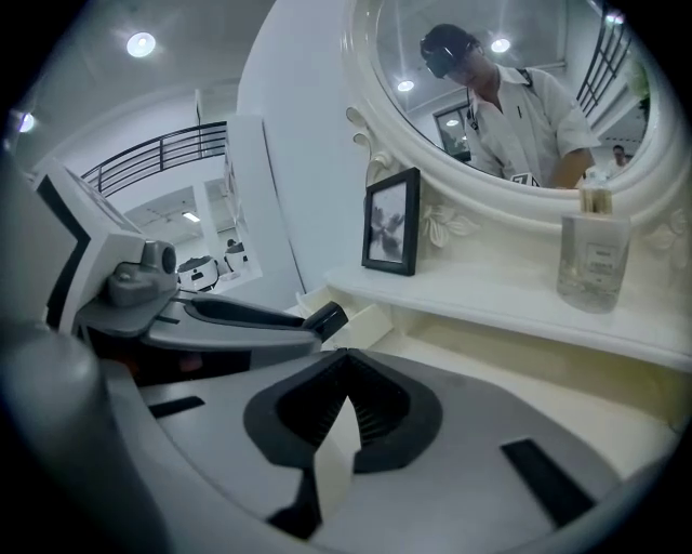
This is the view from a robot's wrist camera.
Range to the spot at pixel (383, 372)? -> 7.3 centimeters
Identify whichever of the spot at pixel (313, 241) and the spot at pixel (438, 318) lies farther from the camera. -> the spot at pixel (313, 241)
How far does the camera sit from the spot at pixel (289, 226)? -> 101.3 centimeters
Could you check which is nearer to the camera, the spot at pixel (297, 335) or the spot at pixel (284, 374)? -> the spot at pixel (284, 374)
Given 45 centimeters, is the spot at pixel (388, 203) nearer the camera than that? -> yes
